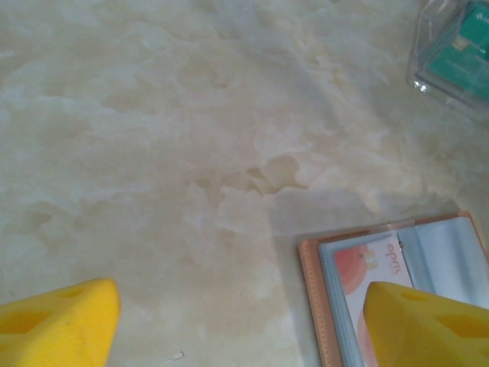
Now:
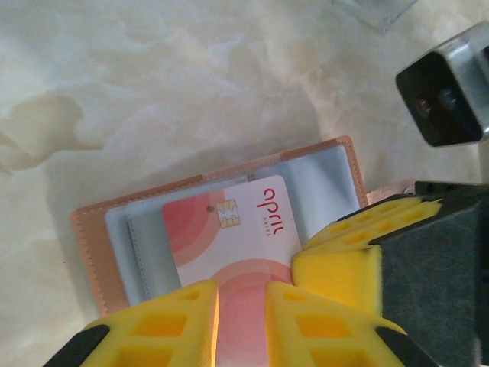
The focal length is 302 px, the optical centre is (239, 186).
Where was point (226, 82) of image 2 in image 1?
[379, 157]
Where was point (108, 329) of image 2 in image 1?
on the gripper
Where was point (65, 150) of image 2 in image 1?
[289, 186]
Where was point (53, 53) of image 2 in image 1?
[287, 133]
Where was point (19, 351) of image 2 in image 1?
[257, 299]
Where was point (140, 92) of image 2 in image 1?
[329, 158]
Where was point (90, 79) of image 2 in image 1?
[304, 149]
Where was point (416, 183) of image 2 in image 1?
out of view
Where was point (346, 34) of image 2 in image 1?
[463, 129]
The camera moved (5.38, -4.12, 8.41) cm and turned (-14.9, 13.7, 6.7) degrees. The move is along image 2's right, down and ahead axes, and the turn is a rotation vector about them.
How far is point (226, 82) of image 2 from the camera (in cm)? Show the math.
In image 1: (379, 157)
Lens distortion: small
With the camera's turn undone = (379, 157) rotated by (14.9, -13.7, -6.7) degrees = (296, 67)
Shift in x = 296 - 226 = 70 px
Pixels from centre = 296 - 239 = 57 px
Depth = (focal length * move right - pixels from centre * move ahead) / shift = (302 * 5.38 - 57 * 8.41) / 70 = (1624.76 - 479.37) / 70 = 1145.39 / 70 = 16.4 cm
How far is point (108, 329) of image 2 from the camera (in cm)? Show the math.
In image 1: it moves with the camera, so can't triangulate
Estimated depth ~ 6.2 cm
